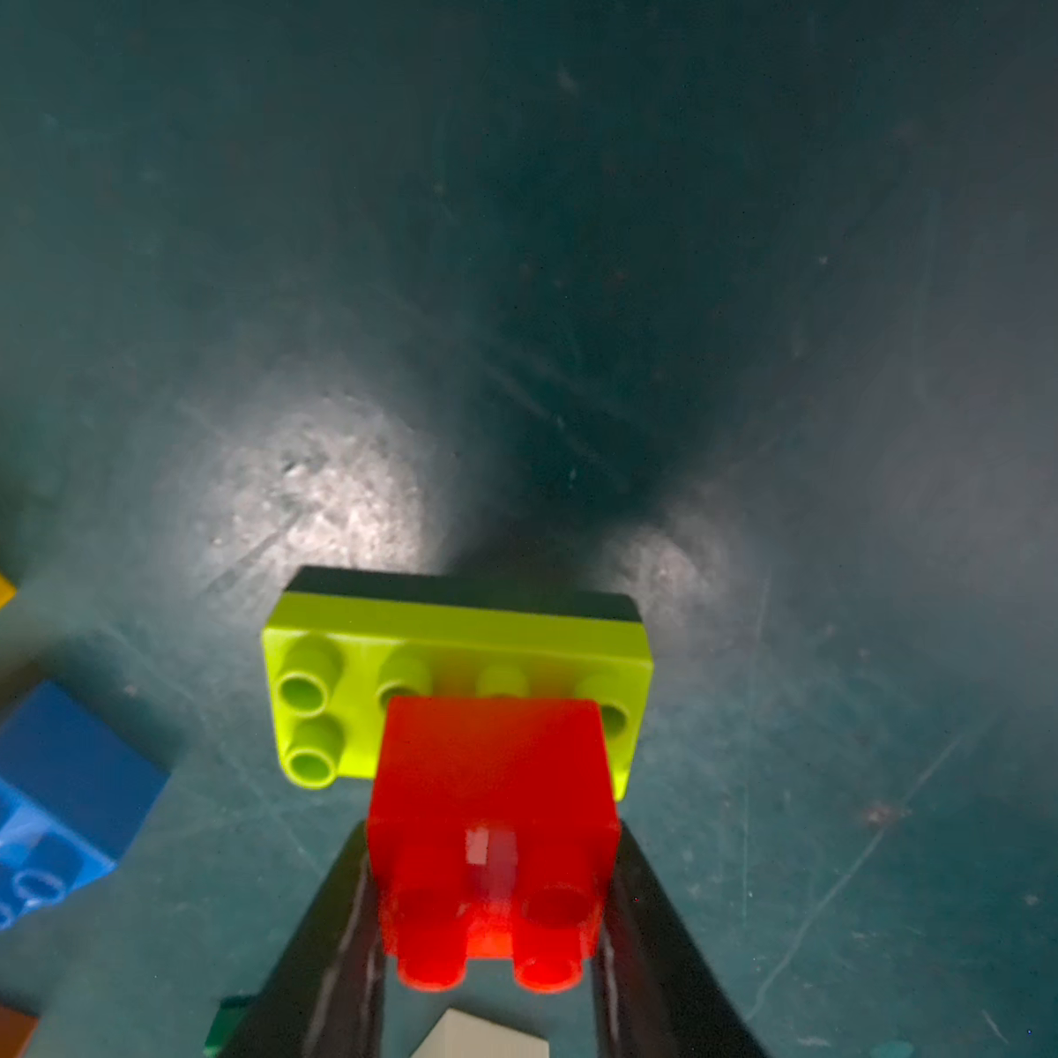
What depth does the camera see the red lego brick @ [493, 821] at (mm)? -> around 68 millimeters
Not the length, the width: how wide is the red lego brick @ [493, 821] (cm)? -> around 2.9 centimeters
